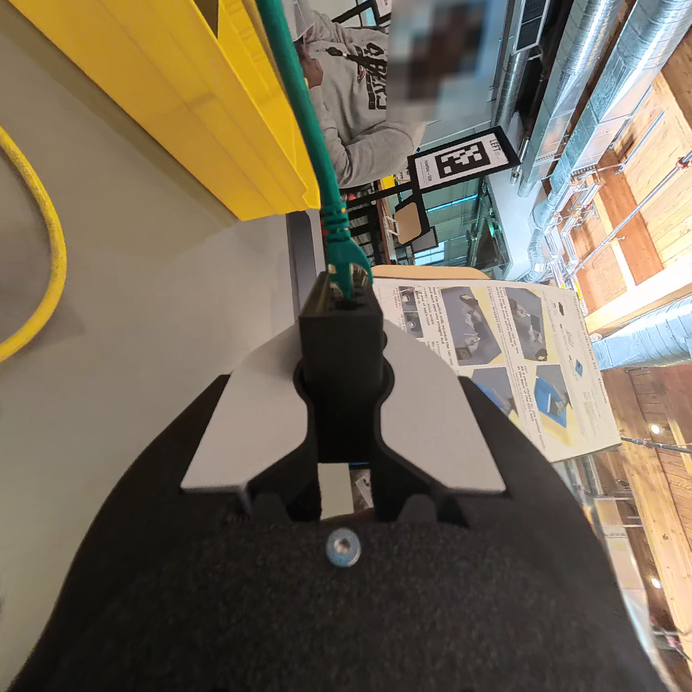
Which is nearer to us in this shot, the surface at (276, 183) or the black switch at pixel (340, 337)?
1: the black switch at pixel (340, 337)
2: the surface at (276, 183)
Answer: 1
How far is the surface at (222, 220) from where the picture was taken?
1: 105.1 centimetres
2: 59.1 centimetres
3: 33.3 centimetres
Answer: 3
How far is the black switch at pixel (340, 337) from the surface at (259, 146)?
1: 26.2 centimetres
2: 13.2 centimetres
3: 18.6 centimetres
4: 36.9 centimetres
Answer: 1
